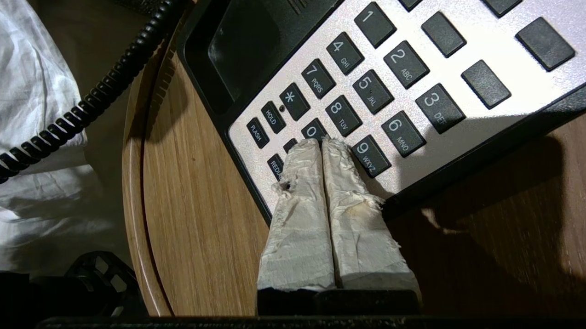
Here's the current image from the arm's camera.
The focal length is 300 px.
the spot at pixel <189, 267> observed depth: 23.0 cm
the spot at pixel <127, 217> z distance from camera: 25.9 cm
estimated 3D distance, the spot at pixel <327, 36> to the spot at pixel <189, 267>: 19.5 cm
